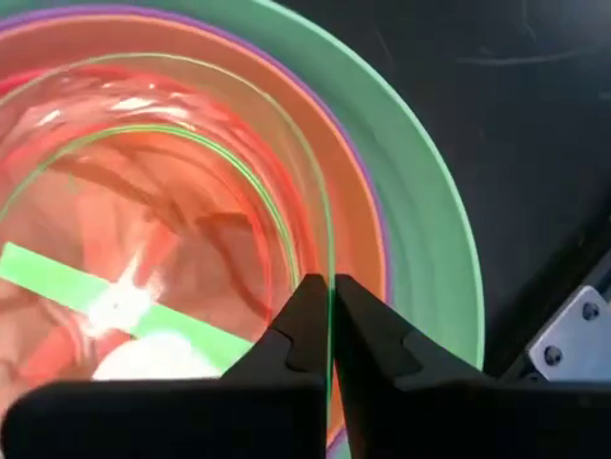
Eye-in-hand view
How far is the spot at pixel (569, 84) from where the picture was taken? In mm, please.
Close to 233 mm.

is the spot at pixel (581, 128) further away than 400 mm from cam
Nope.

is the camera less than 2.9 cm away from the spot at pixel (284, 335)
Nope.

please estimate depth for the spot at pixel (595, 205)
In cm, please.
23.7 cm, roughly.

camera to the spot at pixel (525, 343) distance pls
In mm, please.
It's roughly 221 mm from the lens.

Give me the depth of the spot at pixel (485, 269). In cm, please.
Maybe 22.5 cm.

